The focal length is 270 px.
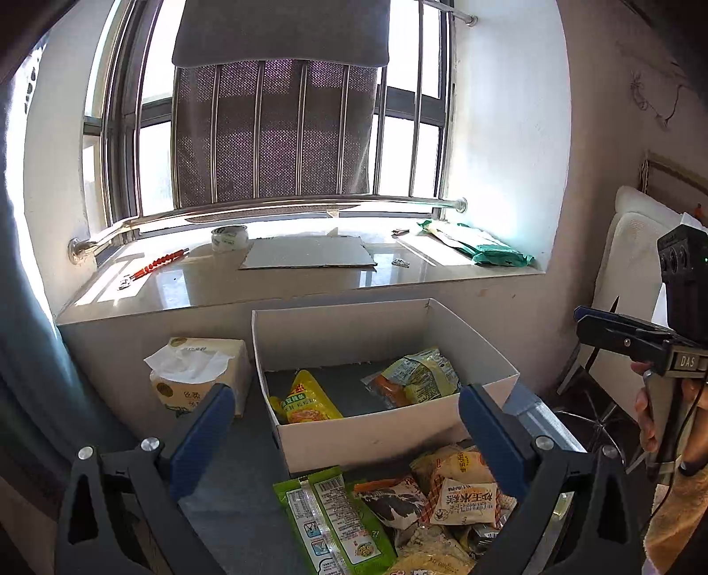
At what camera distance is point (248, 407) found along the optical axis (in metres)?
0.362

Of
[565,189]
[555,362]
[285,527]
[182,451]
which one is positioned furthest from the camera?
[555,362]

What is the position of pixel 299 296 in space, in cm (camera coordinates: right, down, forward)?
(-7.8, -1.7, 42.7)

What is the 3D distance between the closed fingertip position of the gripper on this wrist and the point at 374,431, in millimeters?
140

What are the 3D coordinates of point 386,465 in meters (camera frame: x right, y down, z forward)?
(0.047, 0.196, 0.295)

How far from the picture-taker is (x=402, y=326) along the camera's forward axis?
0.446m

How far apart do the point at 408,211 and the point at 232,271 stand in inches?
30.98

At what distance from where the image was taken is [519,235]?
2.297 feet

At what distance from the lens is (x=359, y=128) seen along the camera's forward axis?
2.317ft

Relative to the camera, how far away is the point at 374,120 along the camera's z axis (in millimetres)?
713

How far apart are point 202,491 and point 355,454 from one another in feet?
0.640

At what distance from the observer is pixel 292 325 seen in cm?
39.3

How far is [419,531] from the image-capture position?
18.5 cm

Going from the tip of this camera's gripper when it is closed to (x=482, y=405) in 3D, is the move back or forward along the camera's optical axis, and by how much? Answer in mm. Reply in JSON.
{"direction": "back", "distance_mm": 43}

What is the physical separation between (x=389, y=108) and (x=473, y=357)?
79.6 cm

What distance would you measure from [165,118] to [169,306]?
647 mm

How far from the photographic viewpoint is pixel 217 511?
21.5cm

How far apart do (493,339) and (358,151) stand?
680mm

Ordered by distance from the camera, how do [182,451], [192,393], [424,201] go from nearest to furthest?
[182,451] → [192,393] → [424,201]

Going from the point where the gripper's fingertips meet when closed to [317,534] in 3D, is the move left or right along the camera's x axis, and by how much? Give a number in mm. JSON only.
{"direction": "left", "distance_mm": 31}

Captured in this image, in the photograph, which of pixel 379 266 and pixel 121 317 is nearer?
pixel 121 317

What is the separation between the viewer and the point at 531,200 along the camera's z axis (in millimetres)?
626

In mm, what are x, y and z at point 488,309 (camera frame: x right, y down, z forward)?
(336, 7, 597)

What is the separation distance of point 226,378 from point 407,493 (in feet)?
0.831

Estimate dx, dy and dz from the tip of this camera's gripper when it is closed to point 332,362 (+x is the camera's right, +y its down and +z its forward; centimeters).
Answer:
(-2.7, 5.8, 32.0)

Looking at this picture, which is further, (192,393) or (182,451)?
(192,393)
